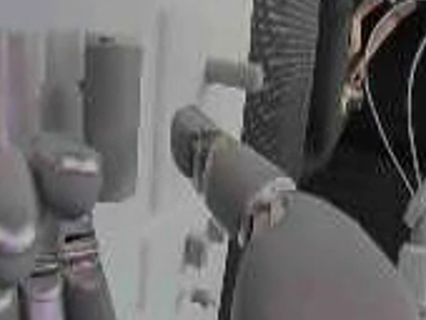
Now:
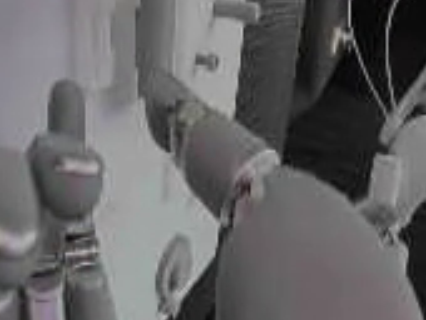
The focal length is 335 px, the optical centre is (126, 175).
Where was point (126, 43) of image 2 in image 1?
[76, 125]
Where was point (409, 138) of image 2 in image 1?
out of view
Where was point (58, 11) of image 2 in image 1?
out of view
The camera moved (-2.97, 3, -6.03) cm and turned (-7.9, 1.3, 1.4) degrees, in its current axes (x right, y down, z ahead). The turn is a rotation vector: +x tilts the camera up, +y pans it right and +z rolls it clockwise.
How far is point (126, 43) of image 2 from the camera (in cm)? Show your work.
Same point in image 1: (76, 125)
Lens distortion: too large to triangulate
Depth by eye ≈ 22.4 cm
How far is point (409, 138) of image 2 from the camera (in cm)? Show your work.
Same point in image 1: out of view, so can't triangulate
Depth by eye ≈ 31.5 cm
